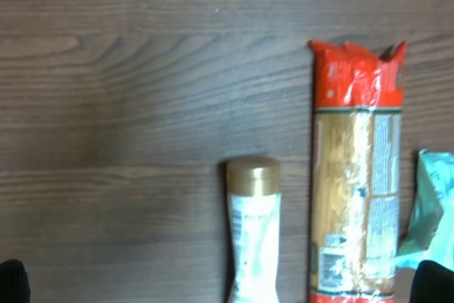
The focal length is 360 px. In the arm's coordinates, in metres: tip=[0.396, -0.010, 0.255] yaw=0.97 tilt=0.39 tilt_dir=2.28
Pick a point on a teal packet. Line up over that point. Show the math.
Teal packet: at (453, 178)
Where the gripper would land: (186, 165)
Error right in the picture ≈ 0.264 m
Error up in the picture ≈ -0.012 m
Picture right, in the arm's axes = (cos(yaw), sin(yaw)) = (cos(0.97), sin(0.97)) = (0.565, 0.825)
Picture up, in the arm's axes = (-sin(yaw), cos(yaw)) = (-0.825, 0.565)
Move = error right × picture right + error up × picture up = 0.264 × (0.565, 0.825) + (-0.012) × (-0.825, 0.565) = (0.159, 0.211) m
New position = tip + move = (0.396, -0.010) + (0.159, 0.211) = (0.555, 0.201) m
Length of the move = √(0.159² + 0.211²) = 0.264 m
Lined up to begin with (within 0.02 m)? 0.264 ≥ 0.02, so no
